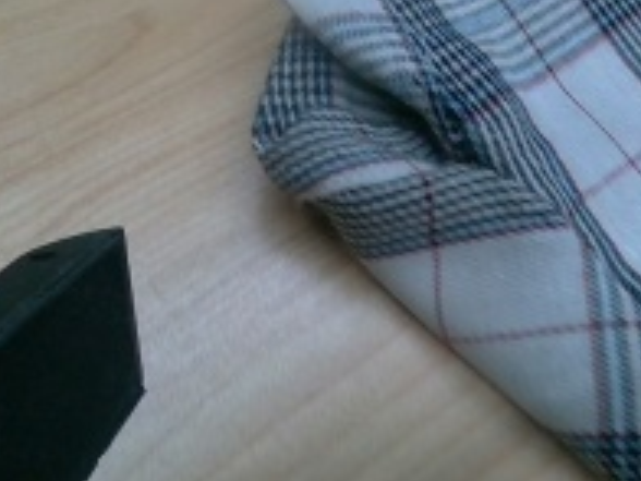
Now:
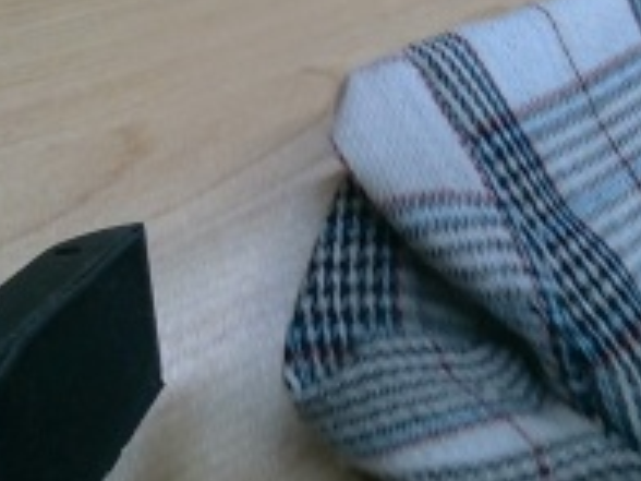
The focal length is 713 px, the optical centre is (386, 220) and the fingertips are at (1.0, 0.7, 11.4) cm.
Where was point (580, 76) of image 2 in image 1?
out of view
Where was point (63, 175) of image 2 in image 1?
[92, 47]
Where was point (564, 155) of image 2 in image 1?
out of view
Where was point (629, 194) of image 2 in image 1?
[504, 21]
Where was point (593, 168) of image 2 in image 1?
[475, 3]
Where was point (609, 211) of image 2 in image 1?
[487, 31]
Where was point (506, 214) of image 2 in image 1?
[399, 26]
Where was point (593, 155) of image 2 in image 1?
out of view
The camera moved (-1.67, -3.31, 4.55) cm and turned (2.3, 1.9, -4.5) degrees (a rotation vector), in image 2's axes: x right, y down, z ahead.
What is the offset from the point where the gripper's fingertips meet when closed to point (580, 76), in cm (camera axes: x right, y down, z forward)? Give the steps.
Same point in image 1: out of view, so can't triangulate
Estimated depth ≈ 12.7 cm
Right of the camera = (x − centre x) × depth ÷ focal length = (580 − 386) × 12.7 ÷ 713 = 3.5 cm
Down from the camera = (y − centre y) × depth ÷ focal length = (76 − 220) × 12.7 ÷ 713 = -2.6 cm
From the fingertips = (right, down, depth) − fingertips = (3.5, -2.6, 12.7) − (1.0, 0.7, 11.4) = (2.5, -3.3, 1.3) cm
Between the fingers? no
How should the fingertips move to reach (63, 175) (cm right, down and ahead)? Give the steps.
Same point in image 1: (92, 47)
Lens distortion: small
Without the rotation = (92, 47) rotated by (-2.3, -1.9, 4.5) degrees = (80, 51)
Parallax in y = 51 − 175 = -124 px
Pixels from centre = 51 − 220 = -169 px
Depth = (focal length × move down − pixels from centre × move ahead) ÷ parallax = (713 × (-3.31) − (-169) × 4.55) ÷ (-124) = (-2360.03 − (-768.95)) ÷ (-124) = -1591.08 ÷ (-124) = 12.8 cm
Right of the camera = (x − centre x) × depth ÷ focal length = (63 − 386) × 12.8 ÷ 713 = -5.8 cm
Down from the camera = (y − centre y) × depth ÷ focal length = (175 − 220) × 12.8 ÷ 713 = -0.8 cm
From the fingertips = (right, down, depth) − fingertips = (-5.8, -0.8, 12.8) − (1.0, 0.7, 11.4) = (-6.8, -1.5, 1.4) cm
Between the fingers? no
